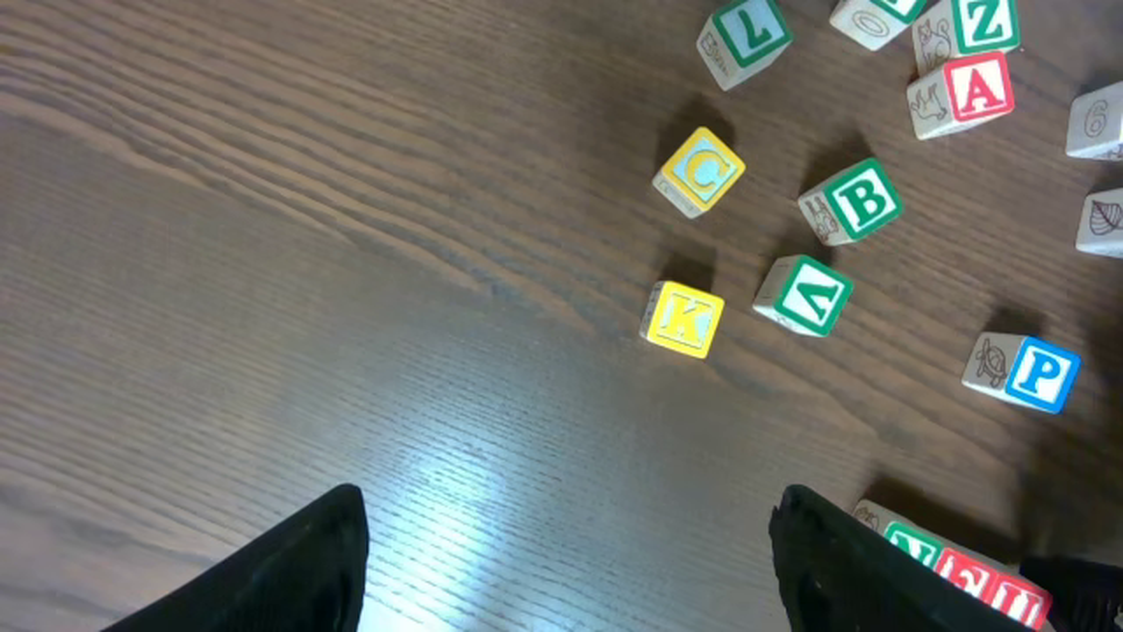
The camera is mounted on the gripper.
Planning a pinch grasp on the yellow-topped cube seen at (685, 309): how wide is it? Roughly is fine. Answer in a sentence. -> The span of the yellow-topped cube seen at (685, 309) from edge to edge is 33 mm.
Please tell me the depth of the yellow-topped cube seen at (685, 309) as seen from the camera. Roughly is fine. Answer in a sentence. -> The distance from the camera to the yellow-topped cube seen at (685, 309) comes out to 269 mm.
Give the depth of the wooden cube seen at (960, 95) relative to the camera. Roughly is fine. Answer in a sentence. -> The wooden cube seen at (960, 95) sits 266 mm from the camera.
